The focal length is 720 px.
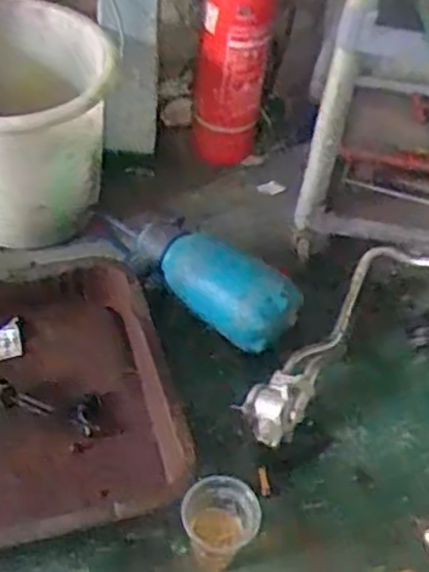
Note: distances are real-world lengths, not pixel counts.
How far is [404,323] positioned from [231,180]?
40.1 centimetres

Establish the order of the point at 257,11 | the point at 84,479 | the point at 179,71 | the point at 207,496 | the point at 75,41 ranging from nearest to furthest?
the point at 207,496 → the point at 84,479 → the point at 75,41 → the point at 257,11 → the point at 179,71

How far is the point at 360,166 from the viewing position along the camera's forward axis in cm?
118.2

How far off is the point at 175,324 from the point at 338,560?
409 millimetres

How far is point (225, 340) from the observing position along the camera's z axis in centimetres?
108.0

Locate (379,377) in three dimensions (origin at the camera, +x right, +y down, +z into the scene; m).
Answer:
(0.255, 0.141, 1.119)

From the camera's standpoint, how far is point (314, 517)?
97.4cm

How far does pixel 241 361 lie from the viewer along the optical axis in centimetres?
107.0

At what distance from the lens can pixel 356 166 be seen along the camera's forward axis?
3.877 feet

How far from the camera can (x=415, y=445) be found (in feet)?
3.459

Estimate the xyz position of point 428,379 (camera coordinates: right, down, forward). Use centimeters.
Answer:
(33.0, 14.5, 112.2)

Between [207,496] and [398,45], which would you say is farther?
[398,45]

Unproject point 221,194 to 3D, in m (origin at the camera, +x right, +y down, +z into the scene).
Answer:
(0.013, -0.164, 1.316)

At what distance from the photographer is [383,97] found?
4.581ft

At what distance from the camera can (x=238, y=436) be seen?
1020 mm

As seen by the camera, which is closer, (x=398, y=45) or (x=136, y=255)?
(x=398, y=45)

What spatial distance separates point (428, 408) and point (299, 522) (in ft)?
0.906

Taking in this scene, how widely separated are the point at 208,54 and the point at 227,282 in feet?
1.421

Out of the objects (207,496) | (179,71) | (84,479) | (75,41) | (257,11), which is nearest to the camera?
(207,496)

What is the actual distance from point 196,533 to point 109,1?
2.434 feet

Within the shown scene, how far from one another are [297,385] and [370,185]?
1.229 feet

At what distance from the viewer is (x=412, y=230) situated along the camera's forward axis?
3.883ft
